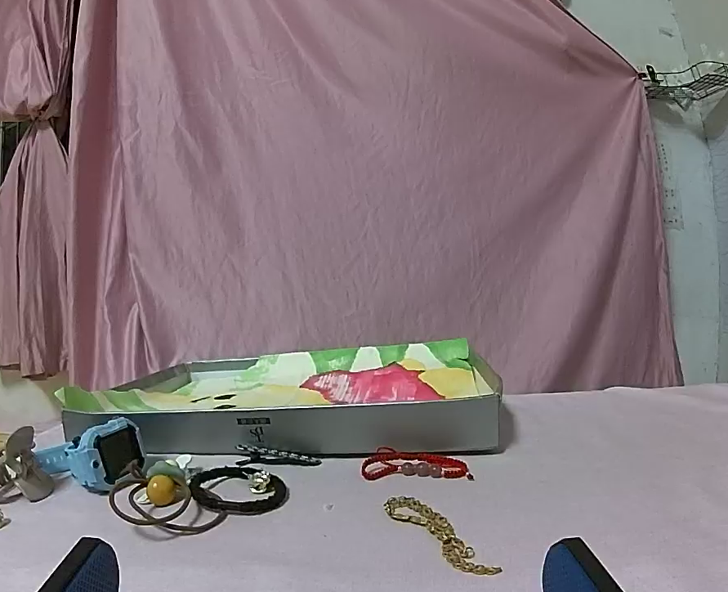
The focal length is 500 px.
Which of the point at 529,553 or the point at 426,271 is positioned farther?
the point at 426,271

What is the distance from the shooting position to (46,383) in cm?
148.3

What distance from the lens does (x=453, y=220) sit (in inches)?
47.29

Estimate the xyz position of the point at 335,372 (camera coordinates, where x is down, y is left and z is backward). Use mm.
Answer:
(84, 31, -550)

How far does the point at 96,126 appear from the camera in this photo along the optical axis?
1209 mm

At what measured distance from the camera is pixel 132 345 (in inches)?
43.34

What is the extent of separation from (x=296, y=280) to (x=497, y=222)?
508 millimetres

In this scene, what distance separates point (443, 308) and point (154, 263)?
2.345 feet

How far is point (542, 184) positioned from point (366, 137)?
446 mm

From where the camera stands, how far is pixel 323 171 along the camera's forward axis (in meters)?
1.23

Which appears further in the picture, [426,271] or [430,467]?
[426,271]

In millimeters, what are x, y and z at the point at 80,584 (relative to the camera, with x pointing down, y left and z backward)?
(54, 56, -74)

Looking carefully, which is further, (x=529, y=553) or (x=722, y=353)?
(x=722, y=353)

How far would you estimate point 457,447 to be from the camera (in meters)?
0.31

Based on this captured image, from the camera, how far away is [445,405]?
30.6cm

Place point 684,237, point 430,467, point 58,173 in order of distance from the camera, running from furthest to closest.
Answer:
point 58,173, point 684,237, point 430,467

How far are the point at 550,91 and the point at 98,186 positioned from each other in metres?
1.21

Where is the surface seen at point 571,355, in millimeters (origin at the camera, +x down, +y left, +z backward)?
(125, -500, -1132)

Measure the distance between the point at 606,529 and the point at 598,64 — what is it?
1.32 metres

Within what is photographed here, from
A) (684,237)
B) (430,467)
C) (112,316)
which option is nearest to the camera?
(430,467)

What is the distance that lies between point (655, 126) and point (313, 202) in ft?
3.32

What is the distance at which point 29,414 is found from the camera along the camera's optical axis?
150.1cm

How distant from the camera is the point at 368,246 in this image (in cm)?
121.0
